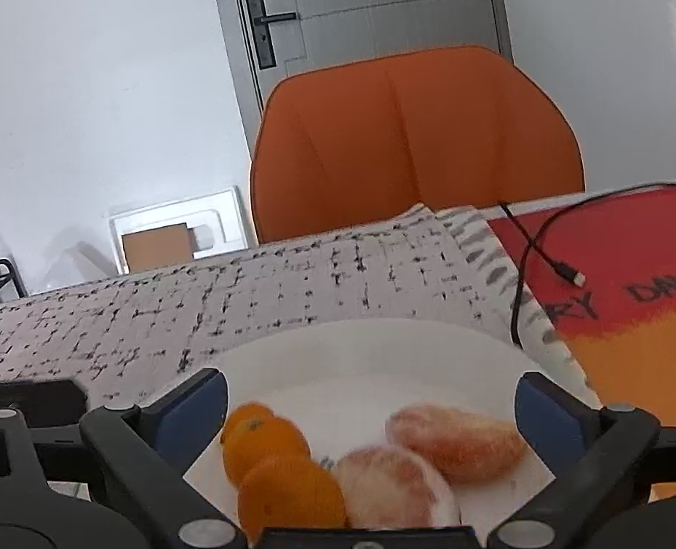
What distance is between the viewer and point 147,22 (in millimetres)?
1518

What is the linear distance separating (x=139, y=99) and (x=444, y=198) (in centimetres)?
123.8

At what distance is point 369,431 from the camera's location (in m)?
0.25

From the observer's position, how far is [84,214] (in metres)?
1.75

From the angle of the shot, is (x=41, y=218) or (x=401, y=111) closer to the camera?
(x=401, y=111)

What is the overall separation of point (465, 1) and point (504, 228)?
4.524 ft

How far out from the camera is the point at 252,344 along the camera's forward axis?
0.29 metres

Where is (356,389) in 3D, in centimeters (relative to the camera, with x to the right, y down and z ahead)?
(0.9, 5.8, 26.9)

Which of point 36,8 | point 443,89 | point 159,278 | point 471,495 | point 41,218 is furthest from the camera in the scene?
point 41,218

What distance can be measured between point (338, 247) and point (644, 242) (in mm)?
267

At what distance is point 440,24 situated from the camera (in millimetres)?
1549

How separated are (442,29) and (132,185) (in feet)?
3.70

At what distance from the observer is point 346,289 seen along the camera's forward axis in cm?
40.9

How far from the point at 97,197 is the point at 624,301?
1.76 meters

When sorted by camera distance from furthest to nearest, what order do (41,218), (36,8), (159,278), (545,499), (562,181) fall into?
(41,218) > (36,8) > (562,181) > (159,278) > (545,499)

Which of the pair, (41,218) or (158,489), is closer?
(158,489)

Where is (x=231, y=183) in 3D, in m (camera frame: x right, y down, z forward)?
(-0.350, -0.293, 1.732)

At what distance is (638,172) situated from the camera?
1000 mm

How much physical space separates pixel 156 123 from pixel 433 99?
45.80 inches

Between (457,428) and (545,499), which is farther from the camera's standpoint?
(457,428)

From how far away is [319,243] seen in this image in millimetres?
514

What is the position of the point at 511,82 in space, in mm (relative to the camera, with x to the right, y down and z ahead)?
(257, -285, 743)

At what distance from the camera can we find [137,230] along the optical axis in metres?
1.74
